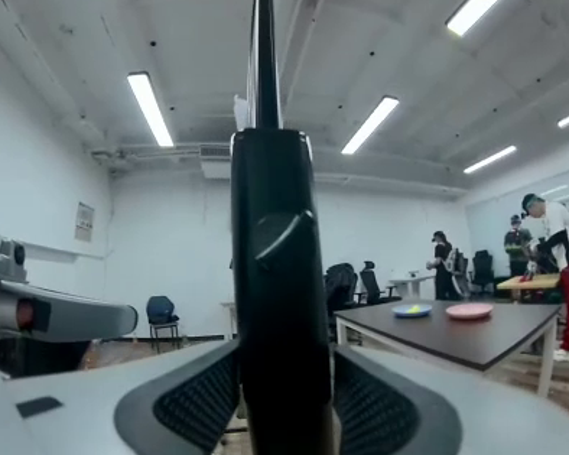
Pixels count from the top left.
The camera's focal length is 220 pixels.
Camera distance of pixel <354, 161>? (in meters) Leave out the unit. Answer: 4.21
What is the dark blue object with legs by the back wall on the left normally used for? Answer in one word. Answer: Sitting
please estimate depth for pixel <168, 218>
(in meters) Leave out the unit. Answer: 3.48
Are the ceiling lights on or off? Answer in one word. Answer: On
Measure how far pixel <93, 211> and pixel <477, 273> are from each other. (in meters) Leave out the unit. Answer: 7.75
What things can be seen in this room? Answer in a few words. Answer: Tables, chairs, plates, people, ceiling lights, robot parts
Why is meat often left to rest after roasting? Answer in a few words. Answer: To keep its juices in
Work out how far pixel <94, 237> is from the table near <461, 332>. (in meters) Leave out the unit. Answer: 4.29
